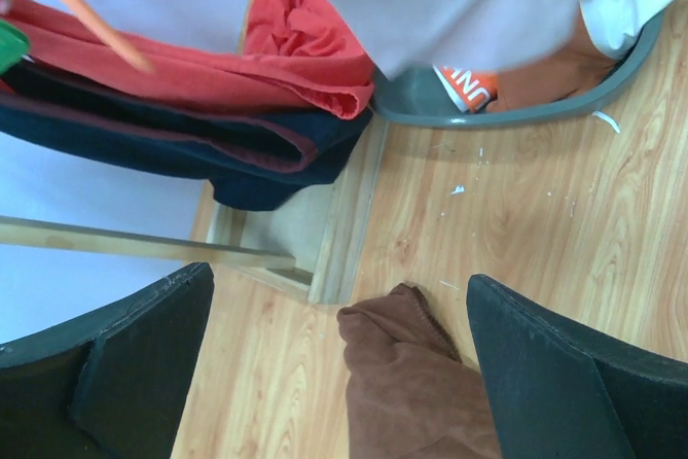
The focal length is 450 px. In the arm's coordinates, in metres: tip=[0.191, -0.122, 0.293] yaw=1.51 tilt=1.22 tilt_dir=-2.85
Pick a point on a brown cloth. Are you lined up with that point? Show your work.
Brown cloth: pixel (418, 404)
Going straight down, the gripper lands at: (583, 306)
Offset right in the picture: about -0.121 m
Offset up in the picture: about -0.085 m
Picture right, in the arm's axes = (cos(yaw), sin(yaw)) = (cos(1.51), sin(1.51)) = (0.061, 0.998)
Picture up, in the arm's axes = (-sin(yaw), cos(yaw)) = (-0.998, 0.061)
Move = offset right * picture right + offset up * picture up = -0.121 * (0.061, 0.998) + (-0.085) * (-0.998, 0.061) = (0.077, -0.126) m
Goal = tip + move = (0.191, -0.122) + (0.077, -0.126) = (0.268, -0.248) m
Distance to move = sqrt(0.077^2 + (-0.126)^2) = 0.148 m
Lined up (within 0.02 m)? 0.148 >= 0.02, so no
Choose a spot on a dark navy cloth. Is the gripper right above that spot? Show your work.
Dark navy cloth: pixel (263, 154)
Going straight down, the gripper lands at: (583, 306)
Offset right in the picture: about -0.166 m
Offset up in the picture: about 0.109 m
Picture right, in the arm's axes = (cos(yaw), sin(yaw)) = (cos(1.51), sin(1.51)) = (0.061, 0.998)
Picture up, in the arm's axes = (-sin(yaw), cos(yaw)) = (-0.998, 0.061)
Move = offset right * picture right + offset up * picture up = -0.166 * (0.061, 0.998) + 0.109 * (-0.998, 0.061) = (-0.119, -0.159) m
Goal = tip + move = (0.191, -0.122) + (-0.119, -0.159) = (0.072, -0.281) m
Distance to move = sqrt((-0.119)^2 + (-0.159)^2) = 0.199 m
Lined up (within 0.02 m)? 0.199 >= 0.02, so no
